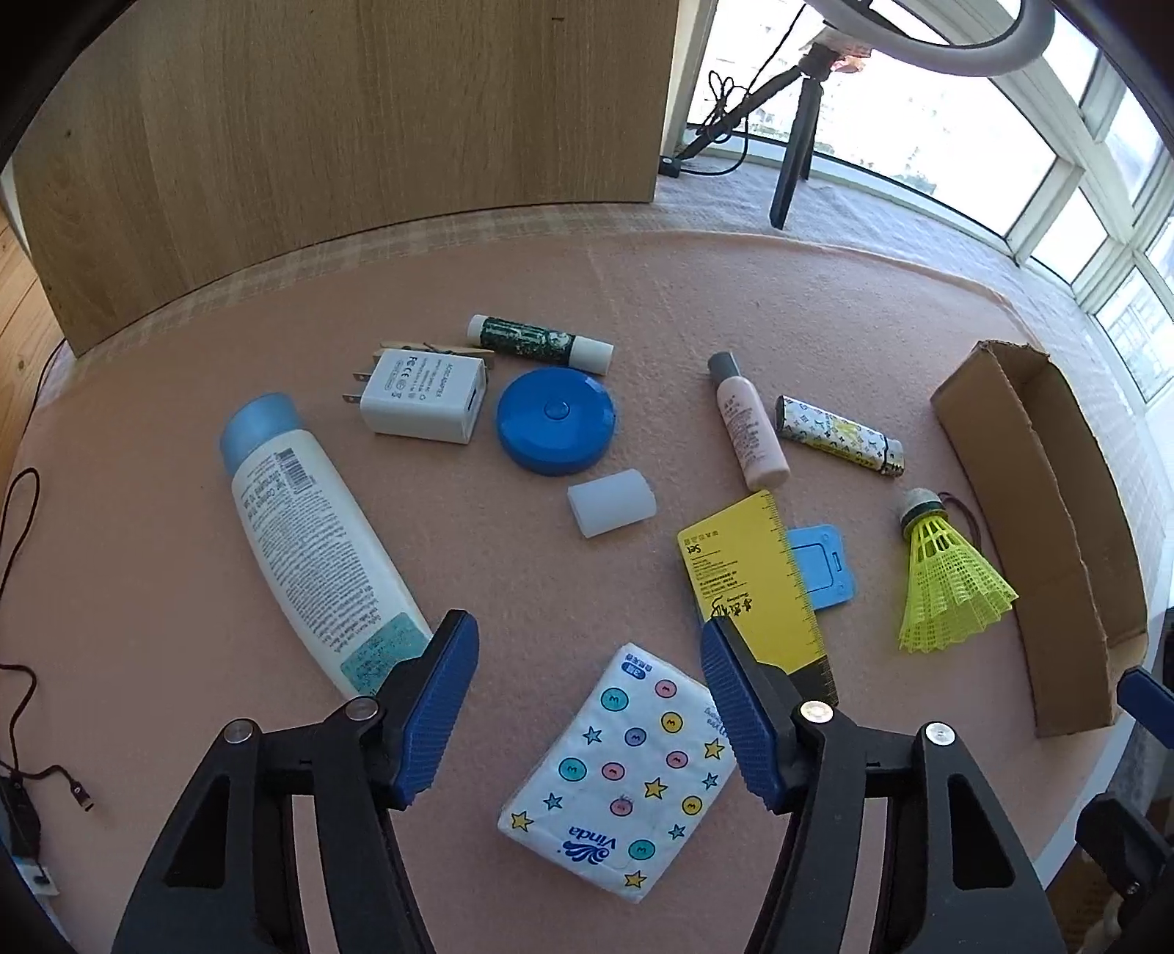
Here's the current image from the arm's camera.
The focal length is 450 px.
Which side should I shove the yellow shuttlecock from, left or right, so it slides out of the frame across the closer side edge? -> left
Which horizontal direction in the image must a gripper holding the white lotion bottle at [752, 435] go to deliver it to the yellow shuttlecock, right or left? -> right
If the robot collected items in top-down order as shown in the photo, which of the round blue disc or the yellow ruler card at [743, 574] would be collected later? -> the yellow ruler card
